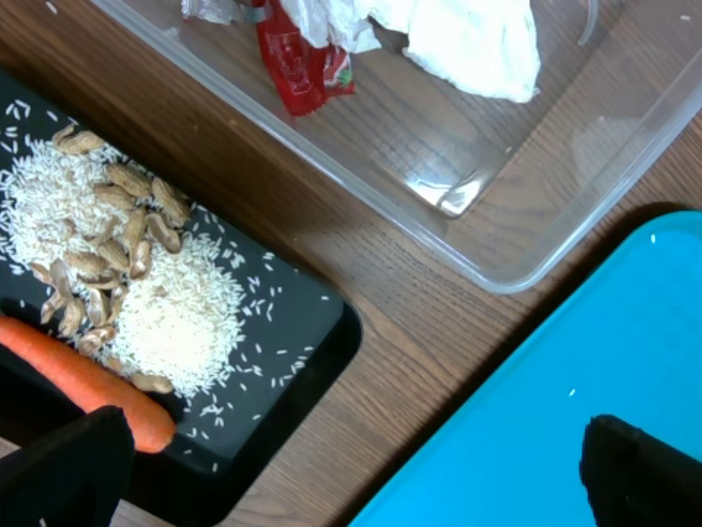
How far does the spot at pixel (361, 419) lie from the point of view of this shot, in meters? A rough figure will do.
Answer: 0.33
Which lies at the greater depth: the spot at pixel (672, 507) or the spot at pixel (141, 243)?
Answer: spot at pixel (141, 243)
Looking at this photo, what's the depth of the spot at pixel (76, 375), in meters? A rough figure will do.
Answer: 0.29
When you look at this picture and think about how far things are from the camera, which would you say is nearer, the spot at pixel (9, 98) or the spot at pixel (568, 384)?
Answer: spot at pixel (9, 98)
